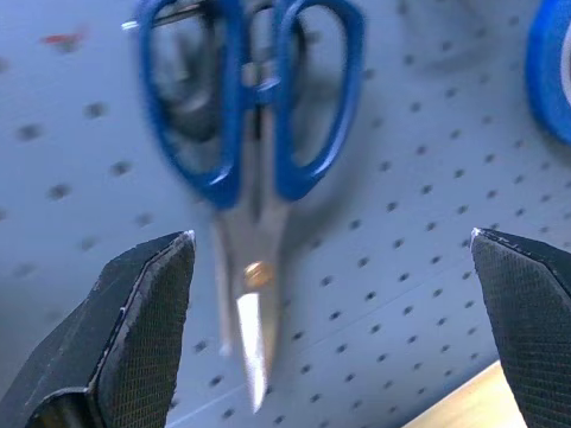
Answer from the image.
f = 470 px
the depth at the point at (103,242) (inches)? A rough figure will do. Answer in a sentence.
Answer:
The point at (103,242) is at a depth of 7 inches.
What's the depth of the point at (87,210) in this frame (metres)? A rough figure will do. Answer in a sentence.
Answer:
The point at (87,210) is at a depth of 0.17 metres.
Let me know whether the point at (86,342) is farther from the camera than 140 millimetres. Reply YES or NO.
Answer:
NO
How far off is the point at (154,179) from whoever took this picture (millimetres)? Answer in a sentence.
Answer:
Seen from the camera, the point at (154,179) lies at a depth of 178 millimetres.
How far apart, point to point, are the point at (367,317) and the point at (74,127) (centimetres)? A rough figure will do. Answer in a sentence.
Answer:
The point at (367,317) and the point at (74,127) sit about 18 centimetres from each other.
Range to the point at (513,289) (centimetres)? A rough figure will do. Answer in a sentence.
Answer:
From the lens, the point at (513,289) is about 9 centimetres away.
